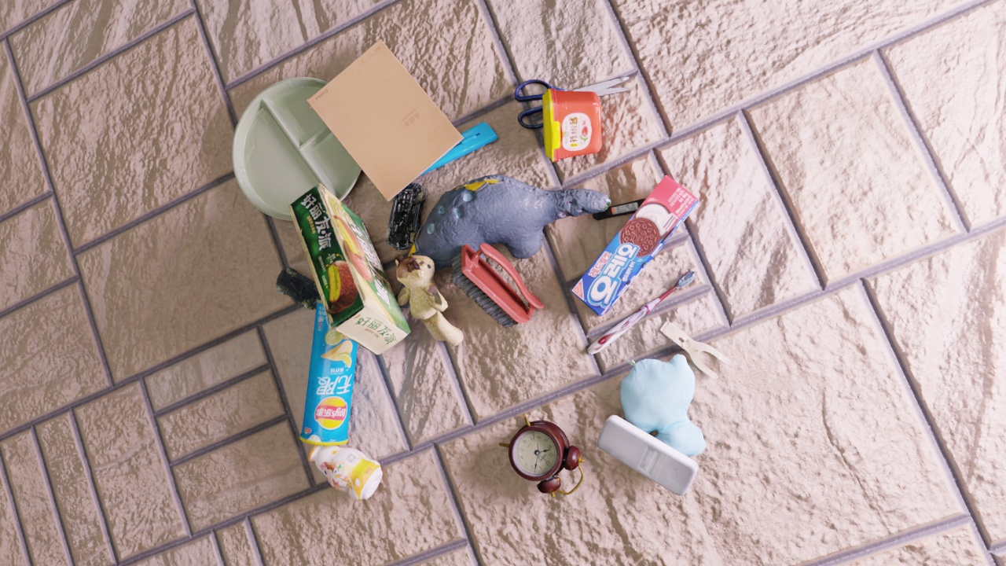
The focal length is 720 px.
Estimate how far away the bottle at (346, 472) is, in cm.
107.4
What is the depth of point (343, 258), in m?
0.989
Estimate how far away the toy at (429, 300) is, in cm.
102.9
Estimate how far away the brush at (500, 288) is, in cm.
101.2
